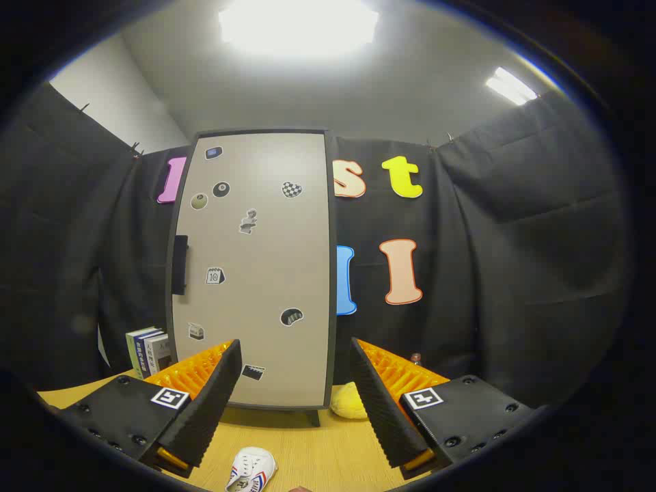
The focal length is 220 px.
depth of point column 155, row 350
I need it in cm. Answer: The depth is 42.2 cm.
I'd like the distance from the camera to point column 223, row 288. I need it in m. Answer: 0.432 m from the camera.
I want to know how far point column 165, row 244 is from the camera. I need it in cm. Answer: Approximately 81.3 cm.
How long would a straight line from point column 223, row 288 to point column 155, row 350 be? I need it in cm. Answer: Roughly 34.8 cm in a straight line.
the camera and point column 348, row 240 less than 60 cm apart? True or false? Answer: false
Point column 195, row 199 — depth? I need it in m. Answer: Somewhere near 0.456 m.
